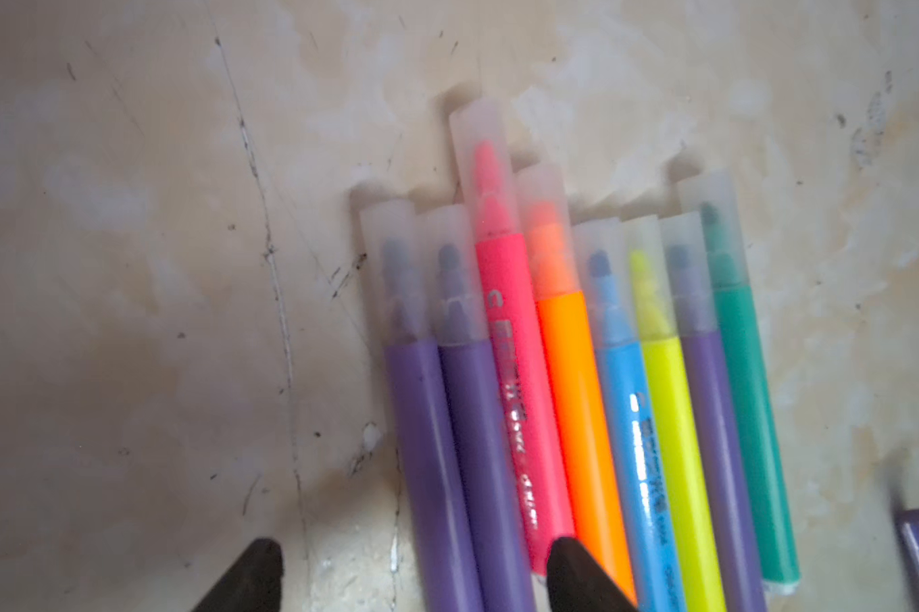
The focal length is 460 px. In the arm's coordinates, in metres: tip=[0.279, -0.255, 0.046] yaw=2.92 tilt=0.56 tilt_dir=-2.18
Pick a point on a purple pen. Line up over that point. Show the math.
Purple pen: pixel (425, 436)
Going straight down, the gripper lands at: (381, 499)
Error right in the picture ≈ 0.010 m
Error up in the picture ≈ 0.019 m
Picture right, in the arm's axes = (cos(yaw), sin(yaw)) = (cos(2.92), sin(2.92)) = (-0.976, 0.220)
Picture up, in the arm's axes = (-sin(yaw), cos(yaw)) = (-0.220, -0.976)
Move = error right * picture right + error up * picture up = 0.010 * (-0.976, 0.220) + 0.019 * (-0.220, -0.976) = (-0.014, -0.016) m
New position = tip + move = (0.279, -0.255) + (-0.014, -0.016) = (0.265, -0.271) m
Length of the move = sqrt((-0.014)^2 + (-0.016)^2) = 0.021 m
Lined up before the move (within 0.02 m)? 0.021 >= 0.02, so no
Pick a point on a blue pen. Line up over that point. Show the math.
Blue pen: pixel (601, 250)
Going straight down, the gripper lands at: (381, 499)
Error right in the picture ≈ 0.064 m
Error up in the picture ≈ 0.068 m
Picture right, in the arm's axes = (cos(yaw), sin(yaw)) = (cos(2.92), sin(2.92)) = (-0.976, 0.220)
Picture up, in the arm's axes = (-sin(yaw), cos(yaw)) = (-0.220, -0.976)
Move = error right * picture right + error up * picture up = 0.064 * (-0.976, 0.220) + 0.068 * (-0.220, -0.976) = (-0.077, -0.052) m
New position = tip + move = (0.279, -0.255) + (-0.077, -0.052) = (0.202, -0.307) m
Length of the move = sqrt((-0.077)^2 + (-0.052)^2) = 0.093 m
Lined up before the move (within 0.02 m)? 0.093 >= 0.02, so no
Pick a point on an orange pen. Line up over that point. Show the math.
Orange pen: pixel (542, 197)
Going straight down, the gripper lands at: (381, 499)
Error right in the picture ≈ 0.044 m
Error up in the picture ≈ 0.082 m
Picture right, in the arm's axes = (cos(yaw), sin(yaw)) = (cos(2.92), sin(2.92)) = (-0.976, 0.220)
Picture up, in the arm's axes = (-sin(yaw), cos(yaw)) = (-0.220, -0.976)
Move = error right * picture right + error up * picture up = 0.044 * (-0.976, 0.220) + 0.082 * (-0.220, -0.976) = (-0.061, -0.070) m
New position = tip + move = (0.279, -0.255) + (-0.061, -0.070) = (0.218, -0.325) m
Length of the move = sqrt((-0.061)^2 + (-0.070)^2) = 0.093 m
Lined up before the move (within 0.02 m)? 0.093 >= 0.02, so no
